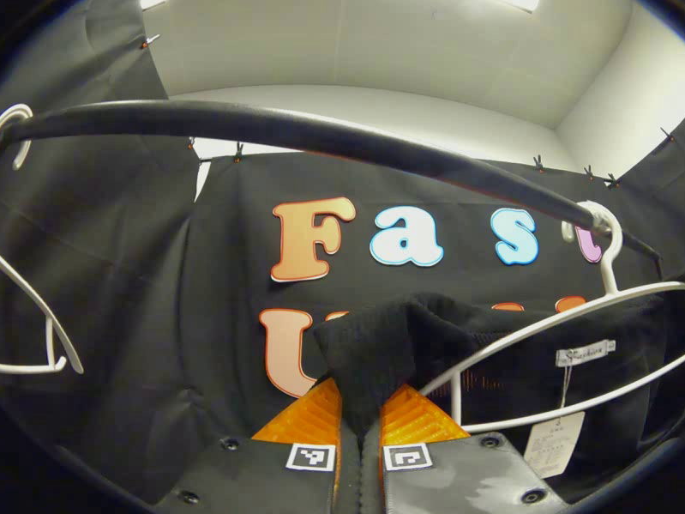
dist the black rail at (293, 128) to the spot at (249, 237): 30.7 in
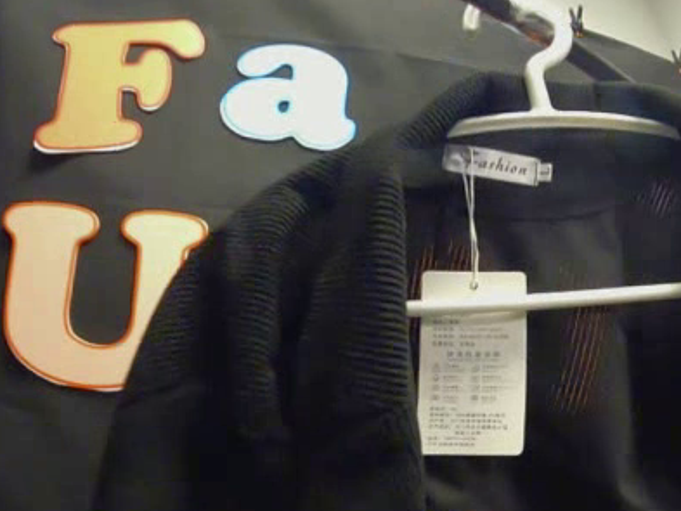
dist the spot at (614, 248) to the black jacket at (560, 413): 3.4 in
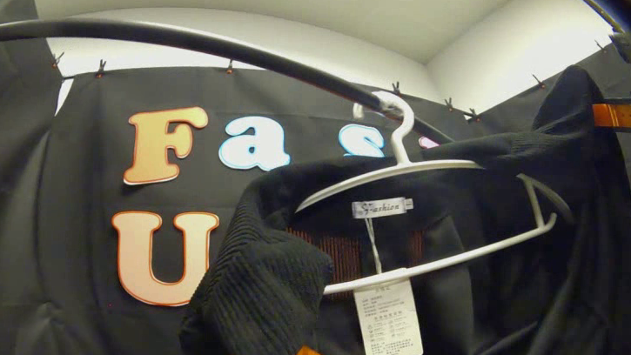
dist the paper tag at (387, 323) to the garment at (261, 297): 4.6 in
